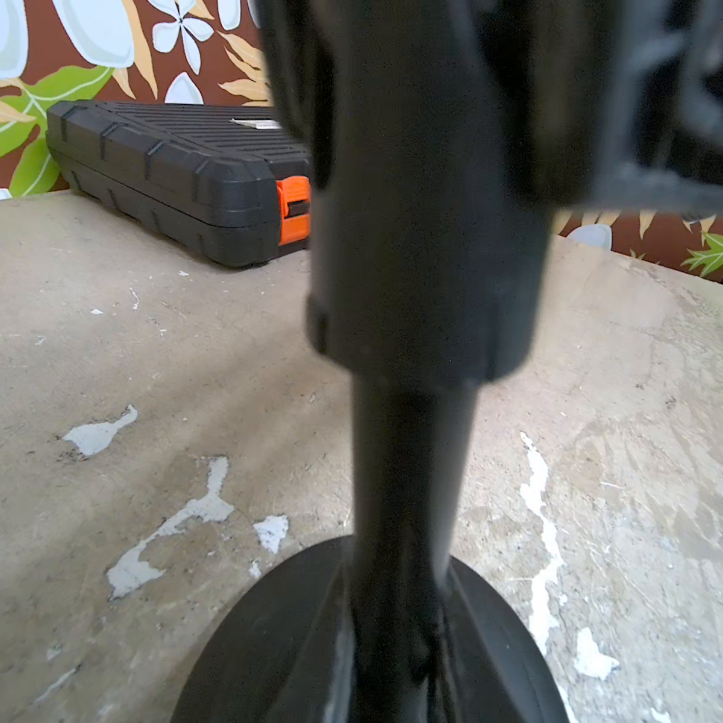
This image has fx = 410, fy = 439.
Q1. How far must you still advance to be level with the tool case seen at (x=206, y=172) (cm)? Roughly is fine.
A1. About 26 cm, forward only.

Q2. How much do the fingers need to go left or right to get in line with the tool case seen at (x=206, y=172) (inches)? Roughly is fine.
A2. Approximately 5 in left.

